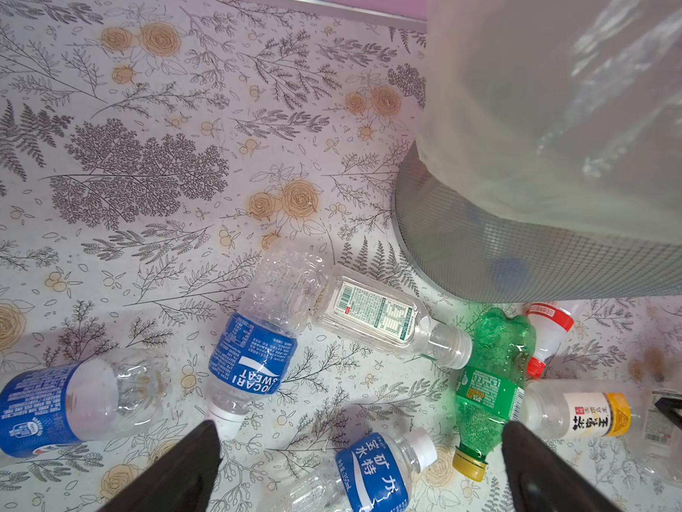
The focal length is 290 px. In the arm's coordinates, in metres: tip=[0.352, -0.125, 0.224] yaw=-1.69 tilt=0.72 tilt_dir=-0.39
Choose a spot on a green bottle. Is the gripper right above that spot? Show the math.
Green bottle: at (491, 386)
Going straight down, the gripper lands at: (312, 372)
Gap right in the picture ≈ 0.172 m
Gap up in the picture ≈ -0.012 m
Picture right, in the arm's axes = (cos(yaw), sin(yaw)) = (cos(-1.69), sin(-1.69)) = (-0.119, -0.993)
Picture up, in the arm's axes = (-sin(yaw), cos(yaw)) = (0.993, -0.119)
Move = gap right × picture right + gap up × picture up = 0.172 × (-0.119, -0.993) + (-0.012) × (0.993, -0.119) = (-0.032, -0.169) m
Goal = tip + move = (0.352, -0.125) + (-0.032, -0.169) = (0.320, -0.294) m
Distance to move = √((-0.032)² + (-0.169)²) = 0.172 m
Lined up (within 0.02 m)? 0.172 ≥ 0.02, so no
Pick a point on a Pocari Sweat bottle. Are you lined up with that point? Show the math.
Pocari Sweat bottle: at (255, 349)
Going straight down, the gripper lands at: (312, 372)
Gap right in the picture ≈ -0.050 m
Gap up in the picture ≈ 0.024 m
Picture right, in the arm's axes = (cos(yaw), sin(yaw)) = (cos(-1.69), sin(-1.69)) = (-0.119, -0.993)
Picture up, in the arm's axes = (-sin(yaw), cos(yaw)) = (0.993, -0.119)
Move = gap right × picture right + gap up × picture up = -0.050 × (-0.119, -0.993) + 0.024 × (0.993, -0.119) = (0.030, 0.047) m
Goal = tip + move = (0.352, -0.125) + (0.030, 0.047) = (0.382, -0.078) m
Distance to move = √(0.030² + 0.047²) = 0.056 m
Lined up (within 0.02 m)? 0.056 ≥ 0.02, so no
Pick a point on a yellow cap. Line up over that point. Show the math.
Yellow cap: at (468, 466)
Going straight down, the gripper lands at: (312, 372)
Gap right in the picture ≈ 0.151 m
Gap up in the picture ≈ -0.082 m
Picture right, in the arm's axes = (cos(yaw), sin(yaw)) = (cos(-1.69), sin(-1.69)) = (-0.119, -0.993)
Picture up, in the arm's axes = (-sin(yaw), cos(yaw)) = (0.993, -0.119)
Move = gap right × picture right + gap up × picture up = 0.151 × (-0.119, -0.993) + (-0.082) × (0.993, -0.119) = (-0.099, -0.140) m
Goal = tip + move = (0.352, -0.125) + (-0.099, -0.140) = (0.253, -0.265) m
Distance to move = √((-0.099)² + (-0.140)²) = 0.171 m
Lined up before moving (within 0.02 m)? 0.171 ≥ 0.02, so no
